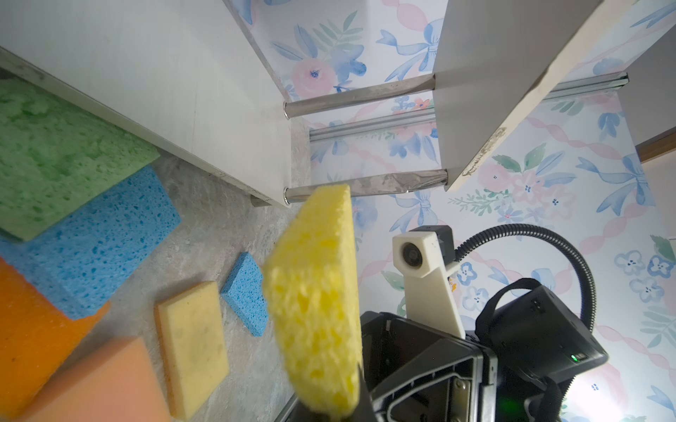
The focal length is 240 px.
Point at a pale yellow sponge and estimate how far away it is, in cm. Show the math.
Location: (188, 315)
Endpoints: (163, 356), (225, 346)
Size in pixels = √((225 − 163)² + (356 − 346)²) = 63 px
Actual size ≈ 7.2 cm
Distance = focal length × actual size ÷ size in pixels = 240 × 7.2 ÷ 63 = 27.4 cm
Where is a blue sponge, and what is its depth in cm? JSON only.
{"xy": [83, 257], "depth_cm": 15.8}
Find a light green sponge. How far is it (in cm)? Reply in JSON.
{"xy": [67, 154], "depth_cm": 14.9}
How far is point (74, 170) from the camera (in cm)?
14.7
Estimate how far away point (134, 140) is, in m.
0.197
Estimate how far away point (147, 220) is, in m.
0.216
